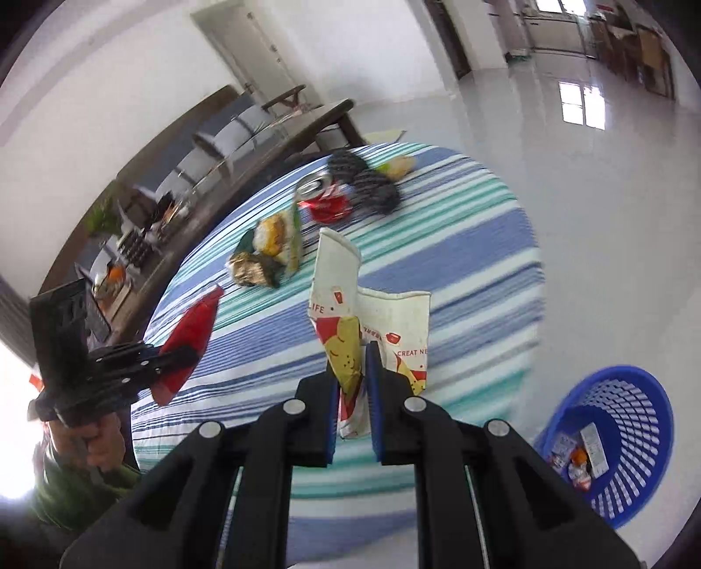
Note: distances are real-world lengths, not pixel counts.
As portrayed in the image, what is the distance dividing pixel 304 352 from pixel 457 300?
0.461ft

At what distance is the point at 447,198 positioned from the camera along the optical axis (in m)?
0.28

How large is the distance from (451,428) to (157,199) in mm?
2197

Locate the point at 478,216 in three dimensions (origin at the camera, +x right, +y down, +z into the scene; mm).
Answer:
(130, -76, 246)

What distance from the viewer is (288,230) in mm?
306

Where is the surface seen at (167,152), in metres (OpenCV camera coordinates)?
(-1.436, -1.087, 1.553)

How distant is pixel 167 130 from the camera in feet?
5.07

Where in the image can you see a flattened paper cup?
(372, 315)

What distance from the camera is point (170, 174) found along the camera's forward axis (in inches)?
61.41

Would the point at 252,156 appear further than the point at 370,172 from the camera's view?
Yes

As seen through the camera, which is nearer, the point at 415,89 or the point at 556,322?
the point at 556,322

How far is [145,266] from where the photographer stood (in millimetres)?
698

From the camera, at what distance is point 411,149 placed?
0.40 meters

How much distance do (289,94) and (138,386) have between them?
223.4cm

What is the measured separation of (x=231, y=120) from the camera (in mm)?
1747

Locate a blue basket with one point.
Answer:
(613, 437)

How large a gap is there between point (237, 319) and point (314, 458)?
0.29 meters

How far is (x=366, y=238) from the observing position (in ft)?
0.99

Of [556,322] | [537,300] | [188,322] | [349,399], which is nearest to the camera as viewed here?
[349,399]
